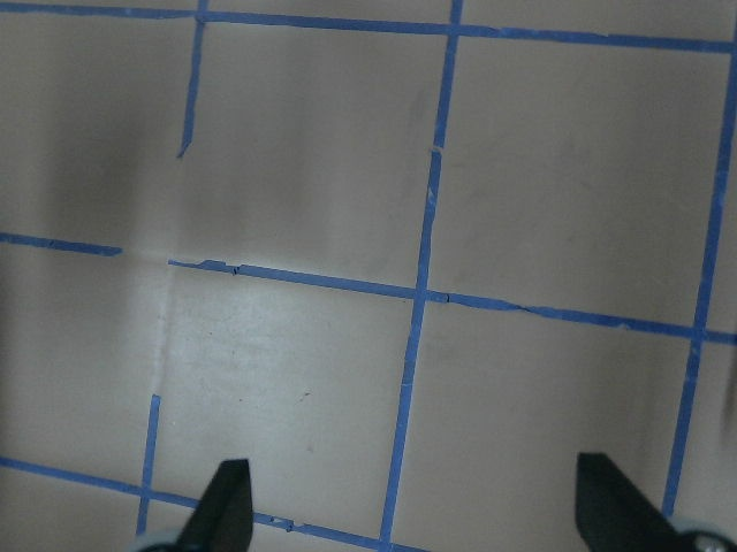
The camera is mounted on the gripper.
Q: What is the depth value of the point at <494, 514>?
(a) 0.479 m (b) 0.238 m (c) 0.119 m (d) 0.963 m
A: a
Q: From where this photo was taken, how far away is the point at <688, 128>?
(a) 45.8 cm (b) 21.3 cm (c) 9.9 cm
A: a
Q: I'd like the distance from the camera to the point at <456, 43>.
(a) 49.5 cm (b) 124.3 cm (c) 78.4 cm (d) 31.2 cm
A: a
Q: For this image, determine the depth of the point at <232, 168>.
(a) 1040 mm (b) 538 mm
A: b
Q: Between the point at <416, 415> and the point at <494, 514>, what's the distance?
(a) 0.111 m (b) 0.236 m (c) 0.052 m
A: a
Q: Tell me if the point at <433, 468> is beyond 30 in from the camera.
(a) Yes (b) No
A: b
